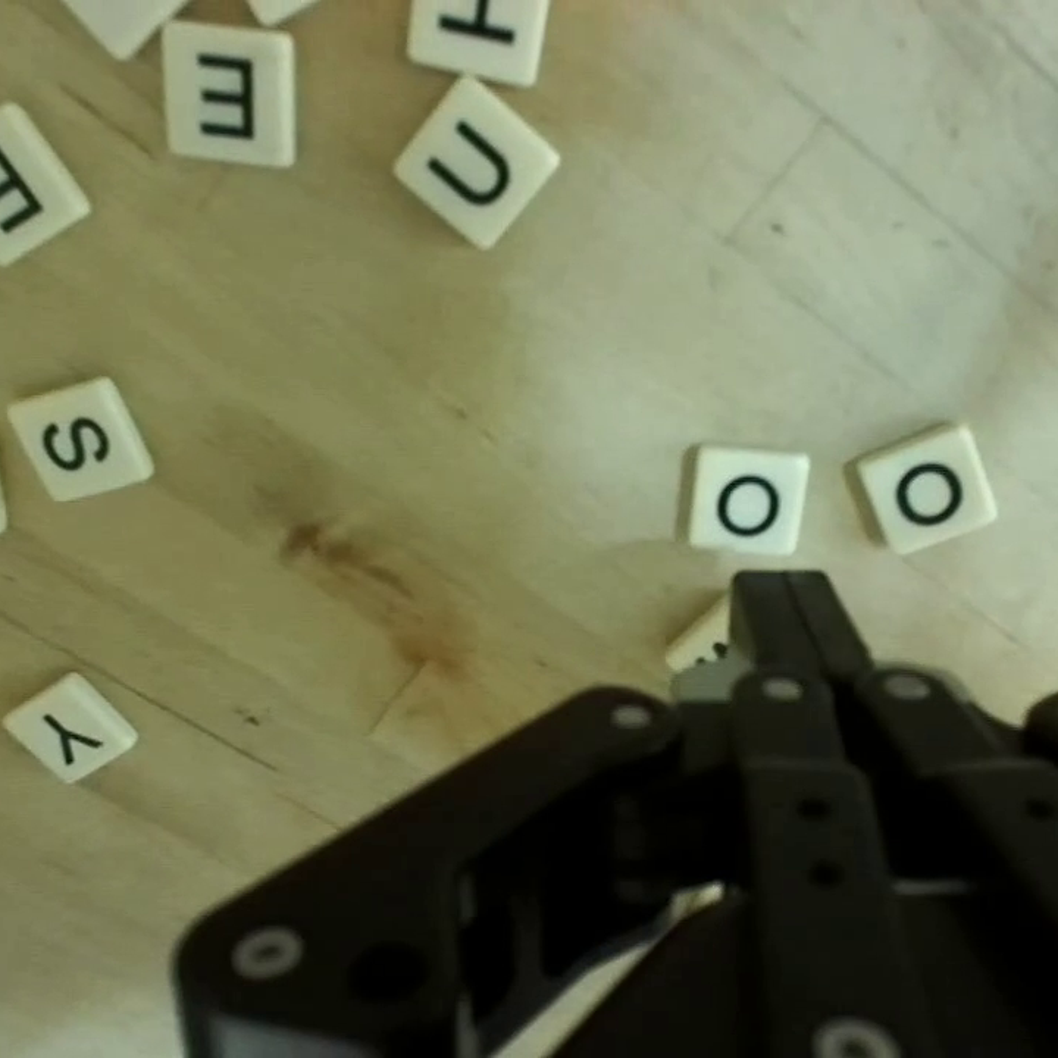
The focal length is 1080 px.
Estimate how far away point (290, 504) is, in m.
0.193
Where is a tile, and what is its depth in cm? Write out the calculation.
Position in the image: (476, 163)
Endpoints: (426, 120), (526, 204)
Size in the image = sqrt((526 - 426)^2 + (204 - 120)^2) = 131 px
Actual size: about 1.9 cm
Depth = focal length * actual size / size in the image = 1080 * 1.9 / 131 = 15.7 cm
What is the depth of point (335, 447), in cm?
18.8
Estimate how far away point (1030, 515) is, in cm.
18.8
